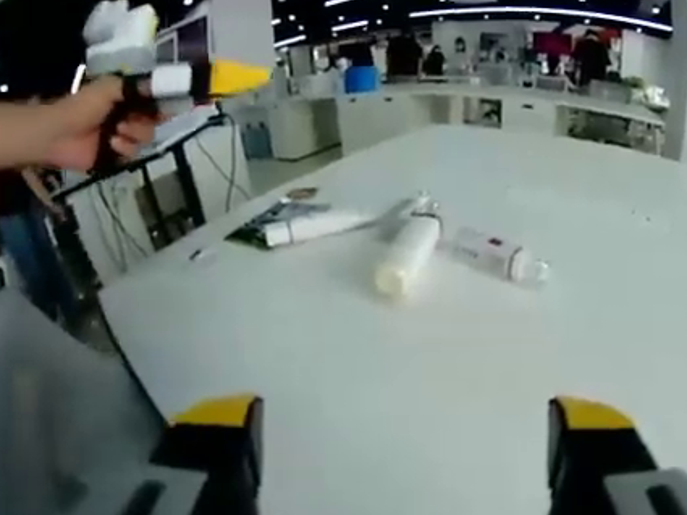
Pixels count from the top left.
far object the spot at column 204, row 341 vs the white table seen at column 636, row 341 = The spot at column 204, row 341
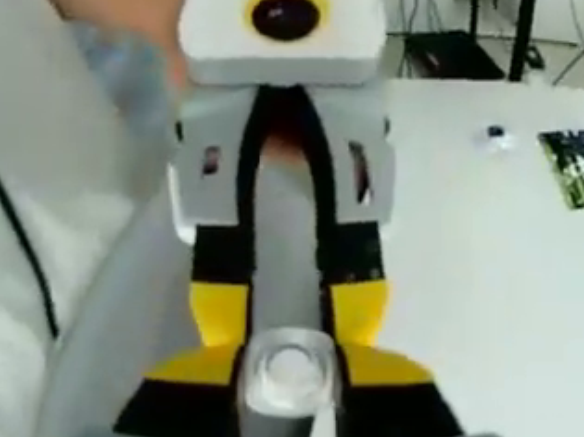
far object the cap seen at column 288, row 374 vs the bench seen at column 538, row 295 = The bench
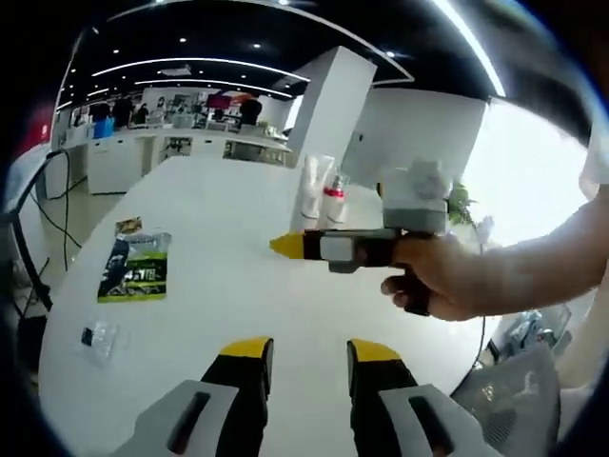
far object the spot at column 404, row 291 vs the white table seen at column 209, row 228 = The white table seen at column 209, row 228
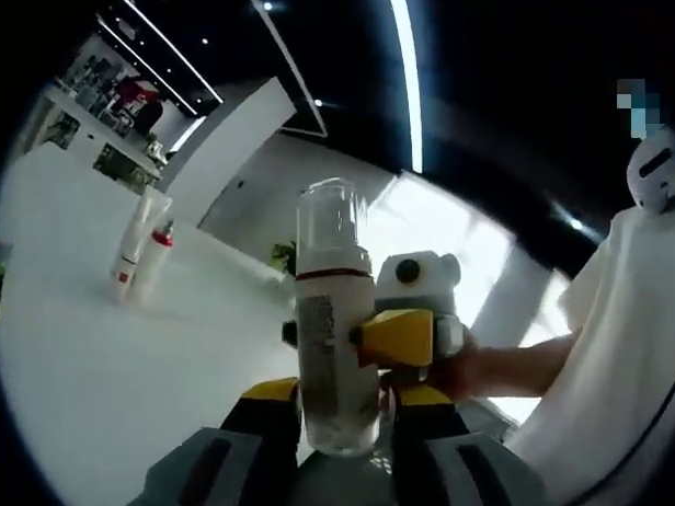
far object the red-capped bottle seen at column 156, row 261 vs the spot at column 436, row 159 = The spot at column 436, row 159
